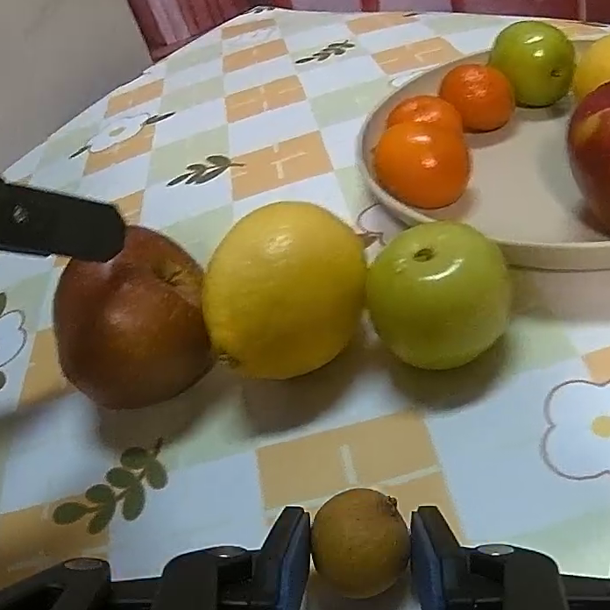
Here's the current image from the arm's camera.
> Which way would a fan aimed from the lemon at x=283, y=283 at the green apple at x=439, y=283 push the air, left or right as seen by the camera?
right
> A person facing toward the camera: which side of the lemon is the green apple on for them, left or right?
left
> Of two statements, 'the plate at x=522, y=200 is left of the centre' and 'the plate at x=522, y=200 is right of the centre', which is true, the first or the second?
the second
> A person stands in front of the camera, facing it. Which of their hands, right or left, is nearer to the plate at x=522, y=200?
left
